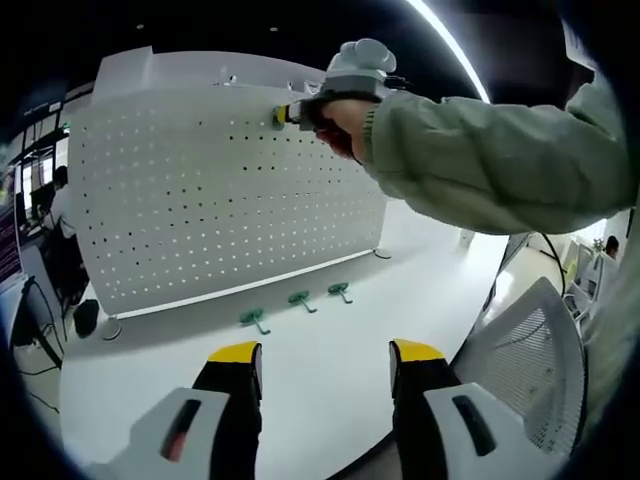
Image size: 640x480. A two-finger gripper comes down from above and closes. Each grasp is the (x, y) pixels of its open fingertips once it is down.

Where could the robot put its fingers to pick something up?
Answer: [[329, 284], [345, 303]]

